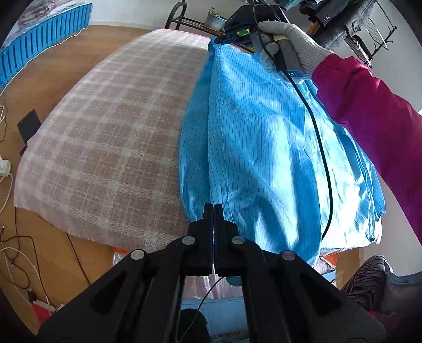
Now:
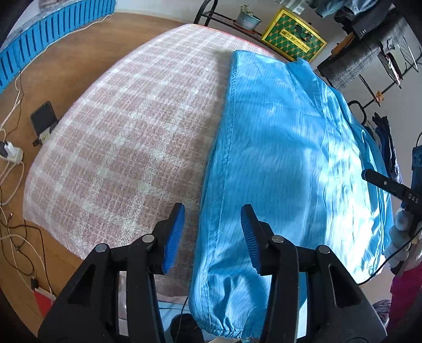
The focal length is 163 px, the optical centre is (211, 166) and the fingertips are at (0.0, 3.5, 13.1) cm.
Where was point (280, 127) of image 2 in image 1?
[254, 100]
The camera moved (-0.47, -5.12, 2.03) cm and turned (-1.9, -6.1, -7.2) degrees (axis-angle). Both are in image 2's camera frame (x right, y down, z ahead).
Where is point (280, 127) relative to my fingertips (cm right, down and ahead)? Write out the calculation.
In image 1: (254, 100)
Lens distortion: too large to triangulate
Depth ≈ 23.7 cm
Right of the camera ≈ 10.9 cm
Down from the camera ≈ -6.2 cm
Offset = (right, down, depth) − fingertips = (10.9, -6.2, 23.7) − (0.0, 3.5, 13.1) = (10.9, -9.7, 10.6) cm
Would the fingertips close on that exact spot? no
